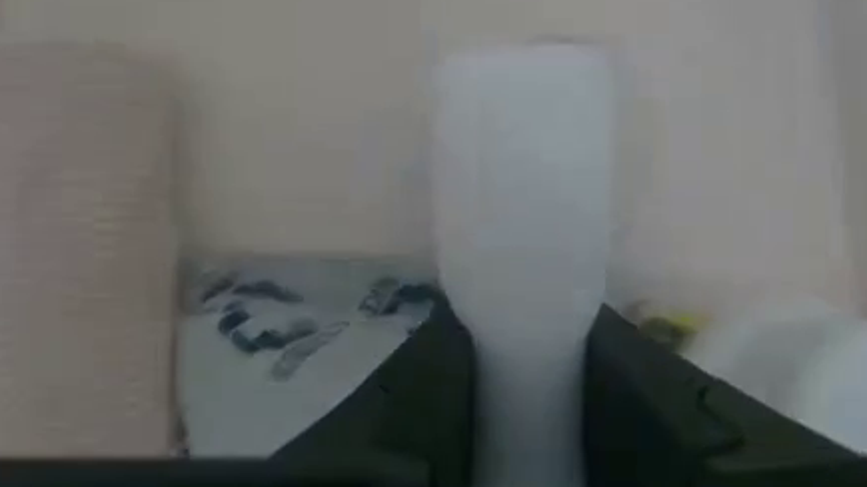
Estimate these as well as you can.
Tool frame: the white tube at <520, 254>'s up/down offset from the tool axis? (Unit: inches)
up: 0.9 inches

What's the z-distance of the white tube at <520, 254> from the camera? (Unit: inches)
3.4 inches

